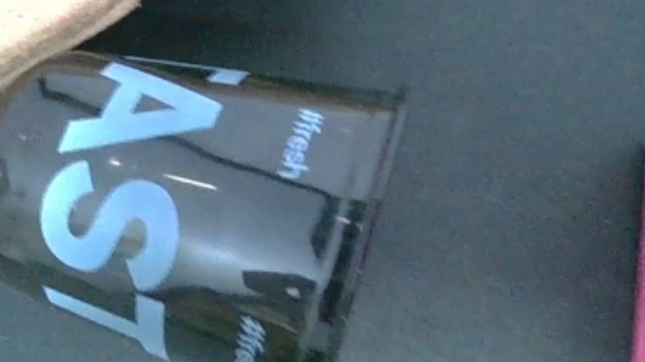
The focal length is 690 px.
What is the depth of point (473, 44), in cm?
23.5
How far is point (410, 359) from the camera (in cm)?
21.5
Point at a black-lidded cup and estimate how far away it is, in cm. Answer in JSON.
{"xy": [180, 204], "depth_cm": 14.2}
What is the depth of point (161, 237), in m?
0.143
